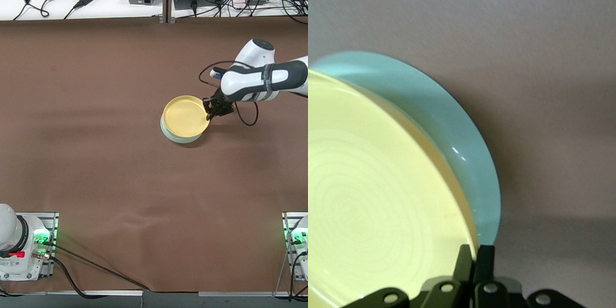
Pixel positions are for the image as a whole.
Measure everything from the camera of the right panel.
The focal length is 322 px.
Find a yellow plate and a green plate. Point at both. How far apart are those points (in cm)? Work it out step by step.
Yellow plate: pixel (340, 213), depth ≈ 19.1 cm
Green plate: pixel (440, 128), depth ≈ 19.2 cm
Offset across the image ≈ 7.9 cm
Depth offset = 19.2 - 19.1 = 0.1 cm
Total distance = √(offset across the image² + depth offset²) = √(7.9² + 0.1²) = 7.9 cm
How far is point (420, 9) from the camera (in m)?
0.174
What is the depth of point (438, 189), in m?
0.157
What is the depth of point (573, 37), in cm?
15.6
